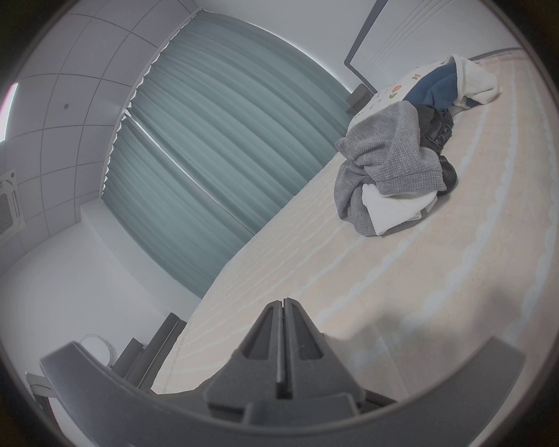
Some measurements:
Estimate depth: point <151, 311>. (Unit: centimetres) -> 150.1
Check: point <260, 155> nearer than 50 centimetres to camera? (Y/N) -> N
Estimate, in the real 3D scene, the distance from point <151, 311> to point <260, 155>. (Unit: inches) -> 96.0
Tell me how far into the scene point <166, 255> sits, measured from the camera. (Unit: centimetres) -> 183.3
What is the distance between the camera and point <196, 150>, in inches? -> 51.4
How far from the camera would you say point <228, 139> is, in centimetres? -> 126.1
